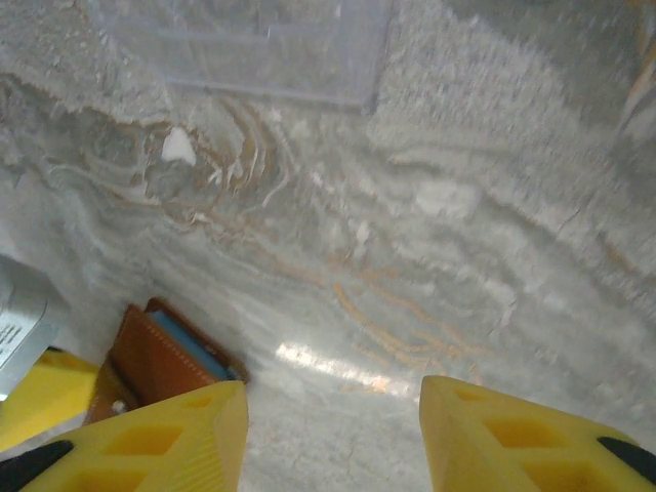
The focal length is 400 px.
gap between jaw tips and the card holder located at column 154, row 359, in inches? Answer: Around 5.8 inches.
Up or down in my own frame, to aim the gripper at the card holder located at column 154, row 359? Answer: Down.
